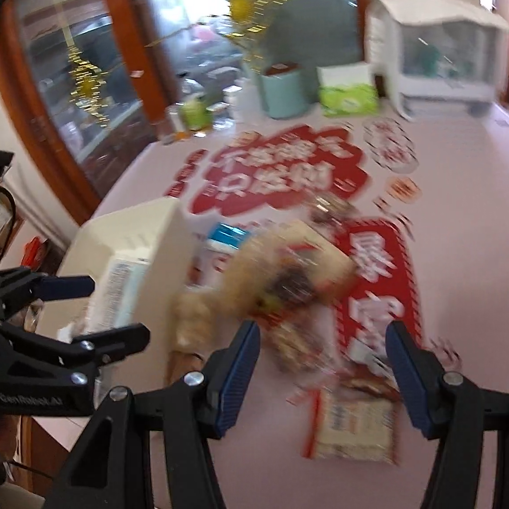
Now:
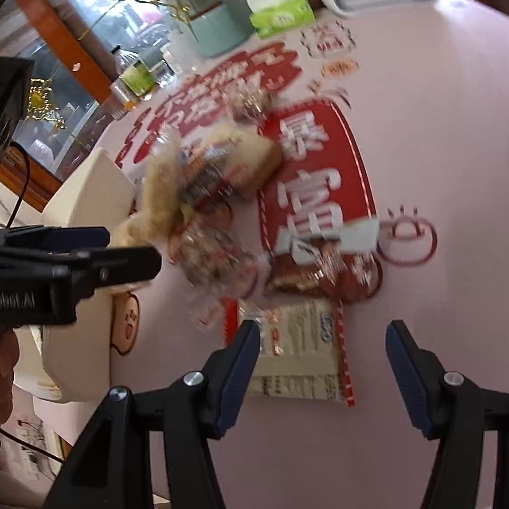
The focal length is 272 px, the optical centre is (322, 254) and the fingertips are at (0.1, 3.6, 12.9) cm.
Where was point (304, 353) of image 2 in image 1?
[370, 432]
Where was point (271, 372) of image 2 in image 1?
[344, 442]
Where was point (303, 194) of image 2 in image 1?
[371, 314]
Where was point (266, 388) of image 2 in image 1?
[340, 453]
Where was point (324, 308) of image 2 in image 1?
[387, 405]
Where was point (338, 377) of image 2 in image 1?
[390, 449]
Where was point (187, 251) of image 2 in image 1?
[282, 346]
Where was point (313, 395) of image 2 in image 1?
[370, 458]
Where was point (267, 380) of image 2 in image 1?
[341, 447]
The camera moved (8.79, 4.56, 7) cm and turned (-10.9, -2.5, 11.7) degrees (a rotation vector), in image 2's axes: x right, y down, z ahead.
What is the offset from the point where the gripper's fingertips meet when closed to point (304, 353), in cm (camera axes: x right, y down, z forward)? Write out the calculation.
In image 1: (370, 432)
Lens distortion: too large to triangulate
Depth by eye ~ 14.9 cm
Right of the camera ~ -1.0 cm
Down from the camera ~ 5.7 cm
Offset = (right, down, depth) - fingertips = (-1.0, 5.7, 14.9) - (0.1, 3.6, 12.9) = (-1.1, 2.1, 2.0) cm
Between the fingers? no
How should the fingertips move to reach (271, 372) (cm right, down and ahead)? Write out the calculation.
In image 1: (344, 442)
Lens distortion: too large to triangulate
Depth by eye ~ 15.2 cm
Right of the camera ~ -3.1 cm
Down from the camera ~ 7.1 cm
Offset = (right, down, depth) - fingertips = (-3.1, 7.1, 15.2) - (0.1, 3.6, 12.9) = (-3.2, 3.5, 2.3) cm
Between the fingers? no
